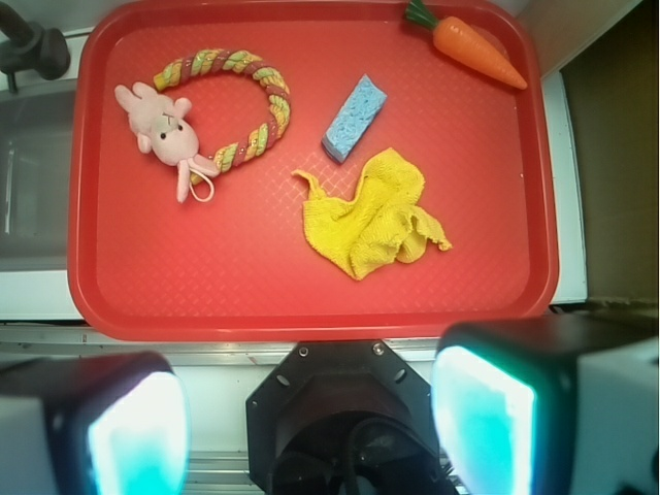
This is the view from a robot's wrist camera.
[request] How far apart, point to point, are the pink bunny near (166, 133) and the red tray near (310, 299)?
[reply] about 168mm
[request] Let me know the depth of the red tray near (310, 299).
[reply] about 279mm
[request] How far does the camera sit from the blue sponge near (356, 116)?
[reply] about 270mm
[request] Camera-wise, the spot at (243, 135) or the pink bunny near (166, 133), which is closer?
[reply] the pink bunny near (166, 133)
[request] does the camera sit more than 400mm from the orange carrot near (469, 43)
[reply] nope
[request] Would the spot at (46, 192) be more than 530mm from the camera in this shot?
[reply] nope
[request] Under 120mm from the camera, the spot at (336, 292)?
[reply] nope
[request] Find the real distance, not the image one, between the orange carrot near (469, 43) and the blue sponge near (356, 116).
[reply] about 123mm
